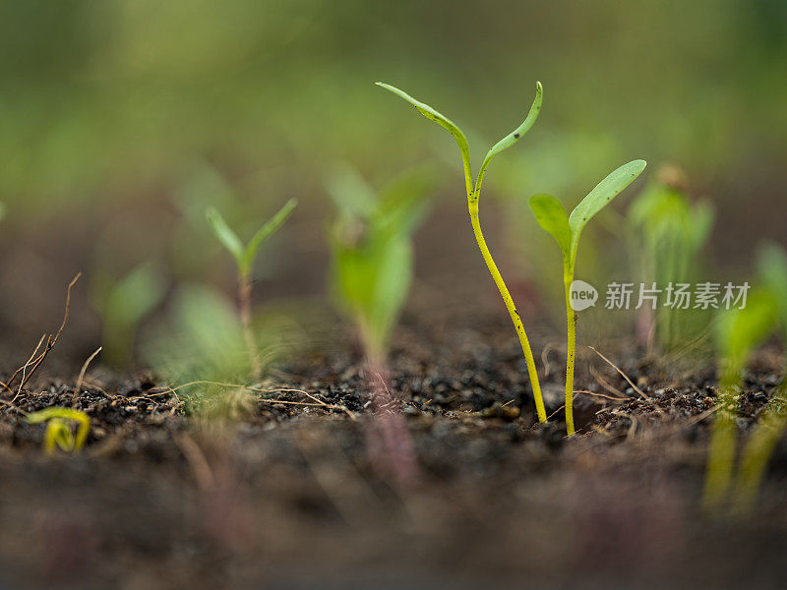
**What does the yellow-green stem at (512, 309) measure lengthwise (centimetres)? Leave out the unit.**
3.6

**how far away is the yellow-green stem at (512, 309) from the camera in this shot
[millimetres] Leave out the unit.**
152

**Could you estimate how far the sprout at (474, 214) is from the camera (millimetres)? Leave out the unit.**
150

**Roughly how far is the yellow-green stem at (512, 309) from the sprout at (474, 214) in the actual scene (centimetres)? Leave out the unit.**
1.5

